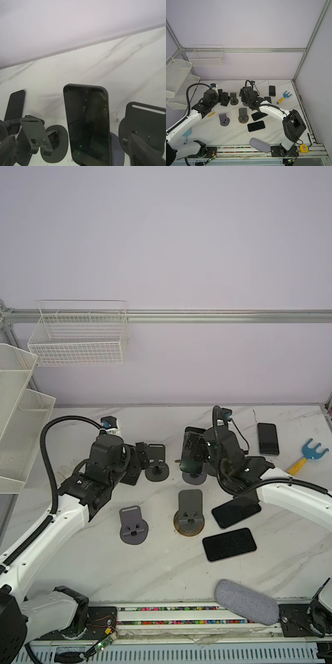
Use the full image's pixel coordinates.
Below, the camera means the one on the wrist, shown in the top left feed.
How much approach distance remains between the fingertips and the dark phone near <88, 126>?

6.6 cm

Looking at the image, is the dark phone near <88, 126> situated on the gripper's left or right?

Right

